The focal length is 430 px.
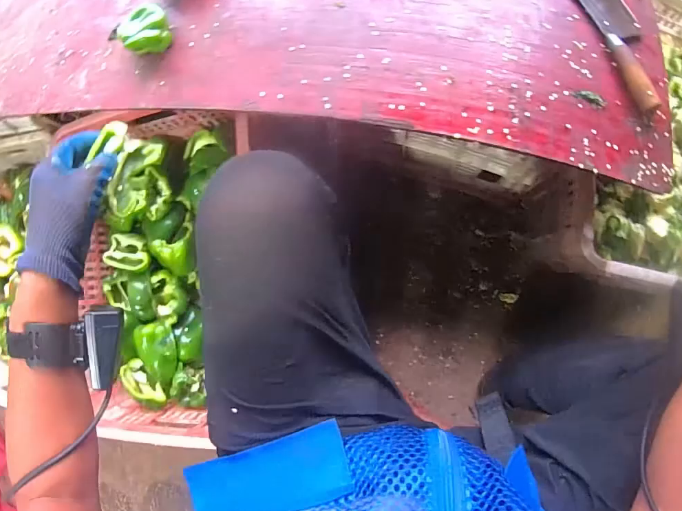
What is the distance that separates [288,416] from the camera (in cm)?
33.7

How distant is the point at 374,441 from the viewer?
1.035ft

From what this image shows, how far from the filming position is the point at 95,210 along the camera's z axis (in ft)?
0.994

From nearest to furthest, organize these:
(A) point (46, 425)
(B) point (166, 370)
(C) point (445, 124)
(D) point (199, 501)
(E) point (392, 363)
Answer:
1. (A) point (46, 425)
2. (D) point (199, 501)
3. (C) point (445, 124)
4. (B) point (166, 370)
5. (E) point (392, 363)

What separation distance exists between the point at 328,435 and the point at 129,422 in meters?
0.428

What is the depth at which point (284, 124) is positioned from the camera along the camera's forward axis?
654mm

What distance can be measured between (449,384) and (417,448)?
0.472 meters

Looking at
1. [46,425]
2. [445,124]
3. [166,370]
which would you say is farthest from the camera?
[166,370]

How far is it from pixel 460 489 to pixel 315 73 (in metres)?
0.424

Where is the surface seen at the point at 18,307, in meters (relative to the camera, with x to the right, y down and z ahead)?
(-0.249, 0.038, 0.258)

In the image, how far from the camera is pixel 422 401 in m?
0.735

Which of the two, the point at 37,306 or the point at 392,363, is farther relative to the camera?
the point at 392,363

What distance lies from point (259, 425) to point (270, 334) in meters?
0.091

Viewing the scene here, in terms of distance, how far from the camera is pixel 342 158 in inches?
27.28

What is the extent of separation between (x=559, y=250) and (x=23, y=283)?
673 millimetres

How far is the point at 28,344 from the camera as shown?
9.95 inches

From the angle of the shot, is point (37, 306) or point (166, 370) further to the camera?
point (166, 370)

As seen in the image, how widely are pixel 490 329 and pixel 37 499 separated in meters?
0.727

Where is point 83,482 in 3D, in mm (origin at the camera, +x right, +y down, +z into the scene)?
(-210, 190, 268)

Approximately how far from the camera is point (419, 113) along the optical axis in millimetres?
424

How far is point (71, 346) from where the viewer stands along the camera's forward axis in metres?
0.284

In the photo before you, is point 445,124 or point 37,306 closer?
point 37,306

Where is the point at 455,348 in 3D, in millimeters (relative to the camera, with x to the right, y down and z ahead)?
(212, 167, 747)
